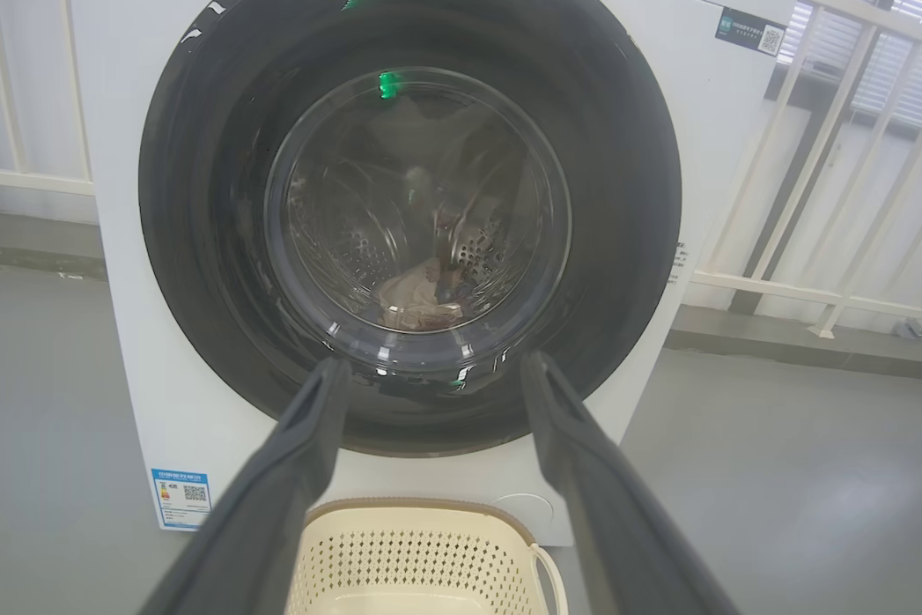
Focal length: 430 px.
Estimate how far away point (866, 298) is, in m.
1.326
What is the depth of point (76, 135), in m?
0.973
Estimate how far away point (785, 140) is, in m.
1.178
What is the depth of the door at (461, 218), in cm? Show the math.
Real size ≈ 44.6 cm
Opposite edges: (141, 218), (679, 218)
Apparent size = 679 − 141 = 538 px
Depth = focal length × real size ÷ apparent size = 430 × 44.6 ÷ 538 = 35.6 cm
